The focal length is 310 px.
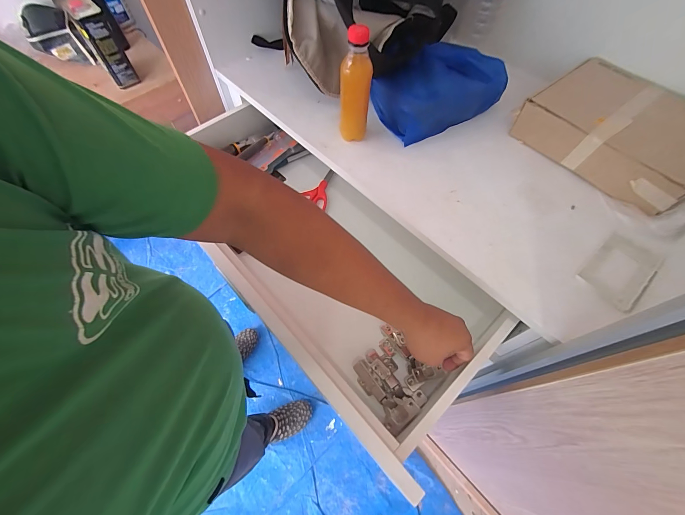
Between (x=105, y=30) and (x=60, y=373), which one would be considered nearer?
(x=60, y=373)

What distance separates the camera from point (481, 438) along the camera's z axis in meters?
0.656

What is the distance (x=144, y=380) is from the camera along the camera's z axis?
0.740ft

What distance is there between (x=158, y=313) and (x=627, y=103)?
2.405ft

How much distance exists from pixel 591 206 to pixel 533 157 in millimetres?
127

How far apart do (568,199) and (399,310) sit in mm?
365

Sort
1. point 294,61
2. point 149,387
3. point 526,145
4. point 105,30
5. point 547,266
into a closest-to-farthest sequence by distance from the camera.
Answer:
1. point 149,387
2. point 547,266
3. point 526,145
4. point 294,61
5. point 105,30

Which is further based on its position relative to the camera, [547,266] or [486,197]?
[486,197]

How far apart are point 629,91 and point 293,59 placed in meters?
0.628

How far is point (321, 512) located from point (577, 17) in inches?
58.49

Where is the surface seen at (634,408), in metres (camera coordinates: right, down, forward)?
(0.274, 0.141, 0.286)

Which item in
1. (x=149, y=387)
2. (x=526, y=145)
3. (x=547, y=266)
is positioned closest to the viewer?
(x=149, y=387)

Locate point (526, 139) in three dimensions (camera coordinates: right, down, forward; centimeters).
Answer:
(33.1, -21.1, 54.8)

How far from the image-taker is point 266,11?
0.631m

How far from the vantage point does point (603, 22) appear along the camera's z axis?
0.554 metres

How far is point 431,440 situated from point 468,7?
1185 millimetres

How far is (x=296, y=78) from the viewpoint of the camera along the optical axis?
0.653m

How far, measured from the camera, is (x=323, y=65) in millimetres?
534

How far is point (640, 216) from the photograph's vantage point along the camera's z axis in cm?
46.2

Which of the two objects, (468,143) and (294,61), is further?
(294,61)

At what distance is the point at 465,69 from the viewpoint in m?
0.541

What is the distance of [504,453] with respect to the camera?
0.609 metres

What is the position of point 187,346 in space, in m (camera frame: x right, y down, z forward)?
(-0.146, 0.084, 0.288)
